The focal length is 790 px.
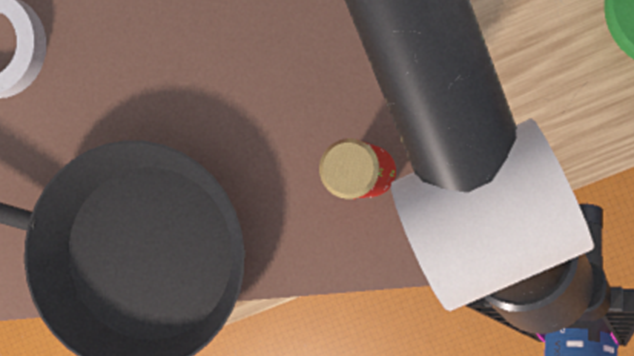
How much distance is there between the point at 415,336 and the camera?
63.86 inches

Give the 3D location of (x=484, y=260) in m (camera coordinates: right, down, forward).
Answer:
(0.084, 0.041, 0.393)

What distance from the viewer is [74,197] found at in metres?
0.877

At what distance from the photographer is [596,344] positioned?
62.7 cm

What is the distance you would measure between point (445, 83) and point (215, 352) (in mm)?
1424

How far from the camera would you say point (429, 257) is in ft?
1.295

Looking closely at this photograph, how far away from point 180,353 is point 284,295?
12.1 centimetres

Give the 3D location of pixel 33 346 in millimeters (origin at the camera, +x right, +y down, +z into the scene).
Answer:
(-626, 373, 1808)

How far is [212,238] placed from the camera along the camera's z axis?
85.5cm

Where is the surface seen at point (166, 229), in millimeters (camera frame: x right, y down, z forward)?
(-161, 55, 867)

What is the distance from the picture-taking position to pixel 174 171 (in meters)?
0.864

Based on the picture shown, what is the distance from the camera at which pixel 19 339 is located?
5.955ft

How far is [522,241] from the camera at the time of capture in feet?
1.276

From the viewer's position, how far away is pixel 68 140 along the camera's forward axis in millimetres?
897
